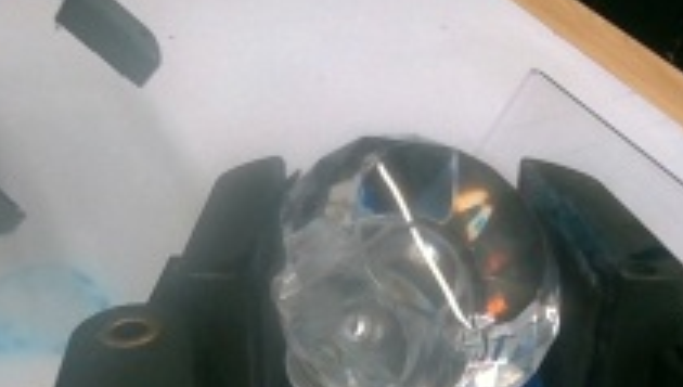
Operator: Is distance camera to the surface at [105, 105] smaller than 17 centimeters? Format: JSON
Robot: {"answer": false}
